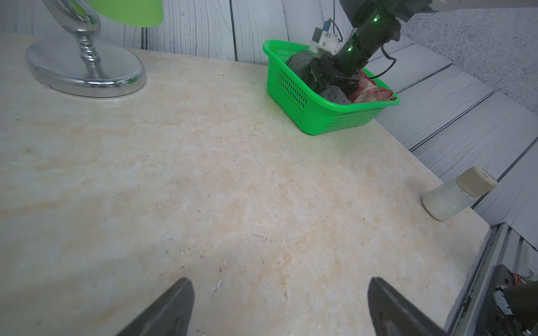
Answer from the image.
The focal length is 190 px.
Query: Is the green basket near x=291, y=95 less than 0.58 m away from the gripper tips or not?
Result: yes
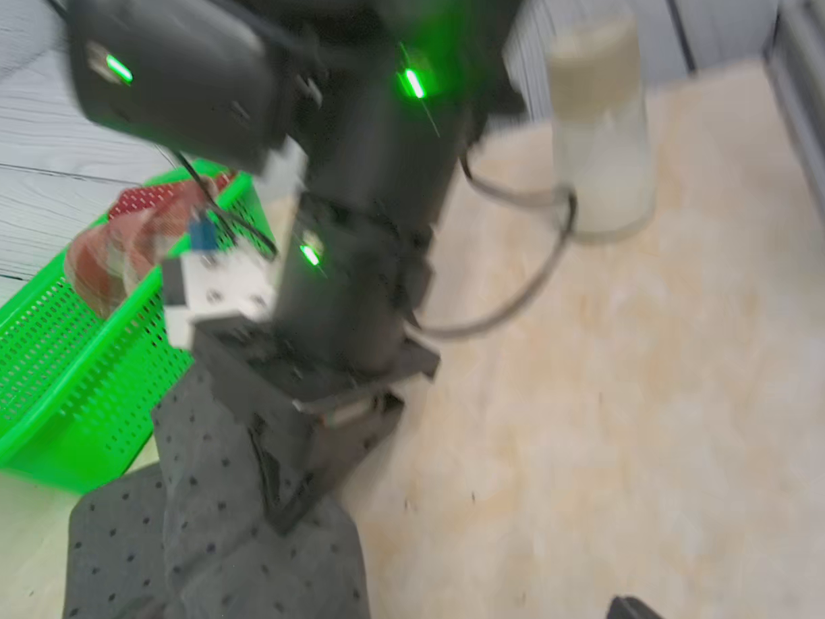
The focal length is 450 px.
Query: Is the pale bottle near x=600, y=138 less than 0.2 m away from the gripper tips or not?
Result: no
